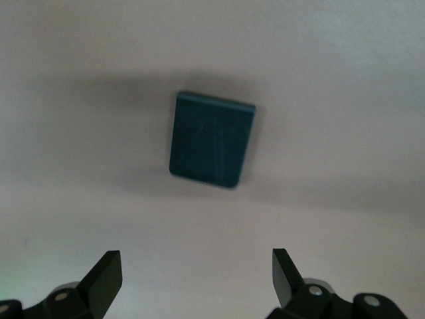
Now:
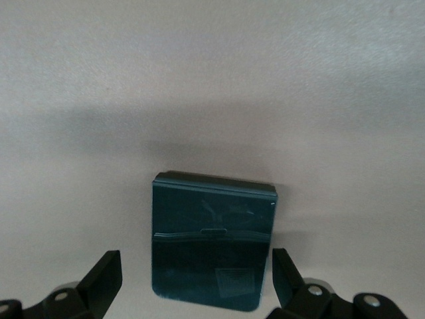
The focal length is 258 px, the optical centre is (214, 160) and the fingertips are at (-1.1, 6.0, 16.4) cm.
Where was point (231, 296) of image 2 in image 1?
[221, 175]
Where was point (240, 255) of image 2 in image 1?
[228, 147]
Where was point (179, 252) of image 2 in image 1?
[190, 143]
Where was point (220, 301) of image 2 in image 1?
[214, 178]
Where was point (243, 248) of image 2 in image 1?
[230, 143]
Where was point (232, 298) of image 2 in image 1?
[222, 176]
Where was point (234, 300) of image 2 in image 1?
[222, 179]
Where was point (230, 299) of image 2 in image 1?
[220, 177]
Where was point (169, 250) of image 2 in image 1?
[183, 143]
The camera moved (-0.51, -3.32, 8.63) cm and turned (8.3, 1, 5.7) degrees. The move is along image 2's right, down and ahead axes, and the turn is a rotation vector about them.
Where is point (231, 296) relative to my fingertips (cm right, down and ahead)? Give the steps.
Match in image 1: (221, 175)
Lens distortion: small
With the camera's turn undone = (221, 175) rotated by (-8.3, -1, -5.7) degrees = (220, 212)
Disparity in y = 212 − 296 = -84 px
Pixels from centre = 212 − 160 = 52 px
Depth = (focal length × move down − pixels from centre × move ahead) / disparity = (258 × (-3.32) − 52 × 8.63) / (-84) = (-856.56 − 448.76) / (-84) = -1305.32 / (-84) = 15.5 cm
Right of the camera = (x − centre x) × depth / focal length = (231 − 214) × 15.5 / 258 = 1.0 cm
Down from the camera = (y − centre y) × depth / focal length = (296 − 160) × 15.5 / 258 = 8.2 cm
From the fingertips = (right, down, depth) − fingertips = (1.0, 8.2, 15.5) − (-1.1, 6.0, 16.4) = (2.1, 2.2, -0.9) cm
Is that point where the fingertips would close? no
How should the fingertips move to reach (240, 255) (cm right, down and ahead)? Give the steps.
Match in image 1: (228, 147)
Lens distortion: small
With the camera's turn undone = (228, 147) rotated by (-8.3, -1, -5.7) degrees = (224, 183)
Disparity in y = 183 − 255 = -72 px
Pixels from centre = 183 − 160 = 23 px
Depth = (focal length × move down − pixels from centre × move ahead) / disparity = (258 × (-3.32) − 23 × 8.63) / (-72) = (-856.56 − 198.49) / (-72) = -1055.05 / (-72) = 14.7 cm
Right of the camera = (x − centre x) × depth / focal length = (240 − 214) × 14.7 / 258 = 1.5 cm
Down from the camera = (y − centre y) × depth / focal length = (255 − 160) × 14.7 / 258 = 5.4 cm
From the fingertips = (right, down, depth) − fingertips = (1.5, 5.4, 14.7) − (-1.1, 6.0, 16.4) = (2.6, -0.6, -1.7) cm
Is that point where the fingertips would close? maybe
